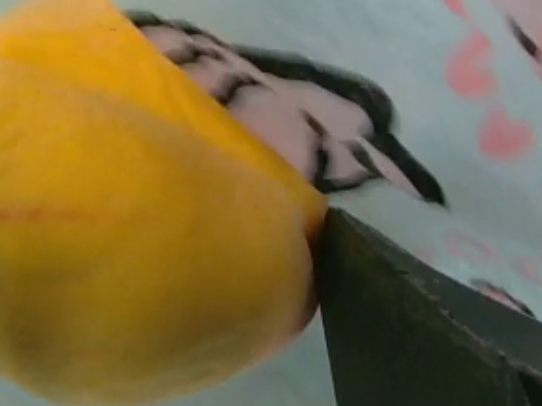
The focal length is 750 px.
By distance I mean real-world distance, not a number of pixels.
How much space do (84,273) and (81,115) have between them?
2.4 centimetres

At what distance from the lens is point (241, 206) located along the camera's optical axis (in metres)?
0.120

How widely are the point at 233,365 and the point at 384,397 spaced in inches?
0.98

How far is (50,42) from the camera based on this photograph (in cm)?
11.5

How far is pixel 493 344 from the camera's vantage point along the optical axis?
0.091 m

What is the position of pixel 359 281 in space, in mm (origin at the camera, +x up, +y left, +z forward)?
(-12, -14, 128)

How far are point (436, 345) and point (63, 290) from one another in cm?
5.2

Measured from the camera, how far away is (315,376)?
0.314 m

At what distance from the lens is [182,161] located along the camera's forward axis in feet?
0.375

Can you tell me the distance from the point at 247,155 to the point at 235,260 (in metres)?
0.017

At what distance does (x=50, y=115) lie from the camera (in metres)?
0.110

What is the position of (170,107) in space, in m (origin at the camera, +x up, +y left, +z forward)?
(0.015, 0.016, 0.117)

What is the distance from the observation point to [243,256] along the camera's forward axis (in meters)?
0.120

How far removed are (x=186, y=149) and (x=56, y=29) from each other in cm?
2.9

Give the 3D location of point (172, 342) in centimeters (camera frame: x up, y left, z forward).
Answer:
(-2.2, 1.5, 11.8)

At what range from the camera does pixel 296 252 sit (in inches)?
5.05

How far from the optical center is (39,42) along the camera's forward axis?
0.115 metres
